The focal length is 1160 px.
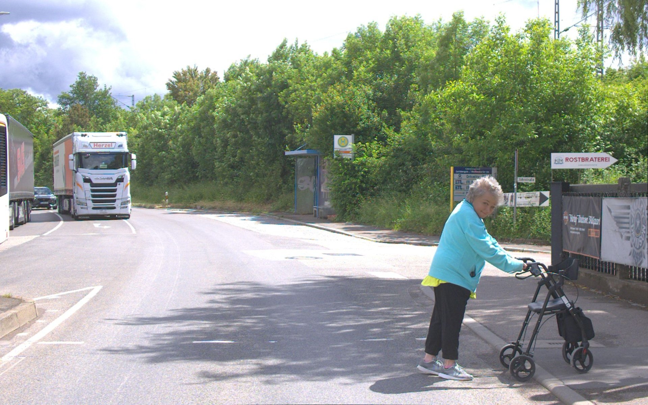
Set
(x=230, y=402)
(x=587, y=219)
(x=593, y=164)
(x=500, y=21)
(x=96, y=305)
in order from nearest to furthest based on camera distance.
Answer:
(x=230, y=402), (x=96, y=305), (x=587, y=219), (x=593, y=164), (x=500, y=21)

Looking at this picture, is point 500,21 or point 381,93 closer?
point 500,21

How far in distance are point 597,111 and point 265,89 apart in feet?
97.8

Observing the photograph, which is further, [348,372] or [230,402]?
[348,372]

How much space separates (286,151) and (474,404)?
54164 millimetres

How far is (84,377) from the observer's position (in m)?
9.03

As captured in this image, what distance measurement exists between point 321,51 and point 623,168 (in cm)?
2776

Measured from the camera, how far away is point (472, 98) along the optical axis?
36690 mm

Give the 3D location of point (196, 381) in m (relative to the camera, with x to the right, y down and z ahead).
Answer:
(-0.95, 1.38, 8.76)

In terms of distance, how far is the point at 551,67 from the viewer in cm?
3515

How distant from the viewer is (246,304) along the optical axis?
46.9ft

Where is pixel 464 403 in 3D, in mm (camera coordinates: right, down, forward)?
(979, 1398, 7945)

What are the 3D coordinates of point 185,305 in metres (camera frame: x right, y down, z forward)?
(-1.69, 1.31, 14.29)

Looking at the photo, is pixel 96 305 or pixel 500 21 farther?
pixel 500 21

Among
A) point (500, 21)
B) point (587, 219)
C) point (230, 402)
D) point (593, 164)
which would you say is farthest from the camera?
point (500, 21)

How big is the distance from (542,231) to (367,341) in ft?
75.3

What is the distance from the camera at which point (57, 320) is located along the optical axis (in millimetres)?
12632

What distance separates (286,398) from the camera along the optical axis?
319 inches

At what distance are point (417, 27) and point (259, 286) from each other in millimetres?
34025

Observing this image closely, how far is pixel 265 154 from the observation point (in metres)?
62.2

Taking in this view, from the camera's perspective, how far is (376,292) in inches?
625

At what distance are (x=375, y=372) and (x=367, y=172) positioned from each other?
36063mm

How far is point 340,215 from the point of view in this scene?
1849 inches
